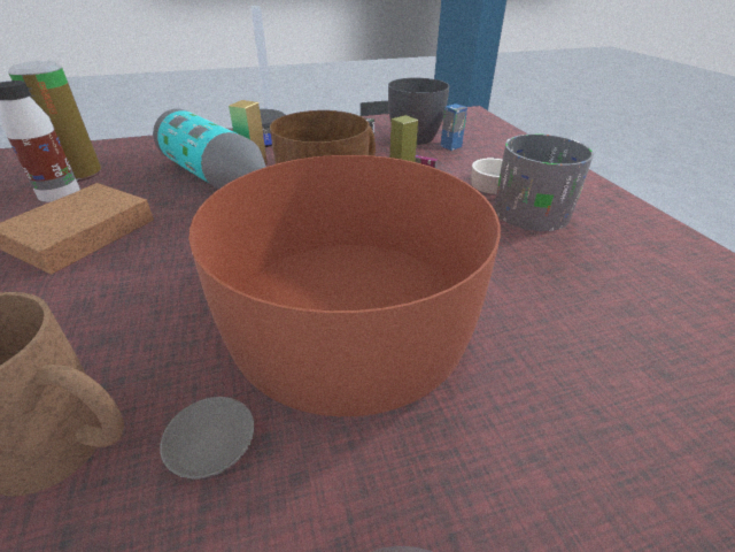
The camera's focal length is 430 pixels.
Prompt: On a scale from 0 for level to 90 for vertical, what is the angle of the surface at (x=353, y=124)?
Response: 89°

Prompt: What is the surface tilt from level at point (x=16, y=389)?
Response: 90°

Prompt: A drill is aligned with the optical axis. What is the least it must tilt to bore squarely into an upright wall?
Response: 37°

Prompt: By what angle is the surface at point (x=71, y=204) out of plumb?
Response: 90°

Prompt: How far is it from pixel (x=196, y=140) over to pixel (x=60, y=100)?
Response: 17 centimetres

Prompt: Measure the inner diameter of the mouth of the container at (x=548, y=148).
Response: 8 centimetres

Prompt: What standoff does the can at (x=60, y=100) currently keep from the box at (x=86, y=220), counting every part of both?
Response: 8 centimetres

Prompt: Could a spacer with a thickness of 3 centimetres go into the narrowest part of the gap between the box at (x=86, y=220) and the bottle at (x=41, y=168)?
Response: yes

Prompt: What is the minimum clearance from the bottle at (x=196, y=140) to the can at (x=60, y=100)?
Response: 7 centimetres

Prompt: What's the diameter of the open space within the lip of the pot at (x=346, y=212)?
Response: 20 centimetres

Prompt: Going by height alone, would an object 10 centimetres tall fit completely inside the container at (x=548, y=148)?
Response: no

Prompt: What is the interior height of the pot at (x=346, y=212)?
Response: 9 centimetres

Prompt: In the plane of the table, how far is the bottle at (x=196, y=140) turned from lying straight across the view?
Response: 45°

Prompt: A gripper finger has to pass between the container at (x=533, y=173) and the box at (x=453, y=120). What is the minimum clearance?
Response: 16 centimetres

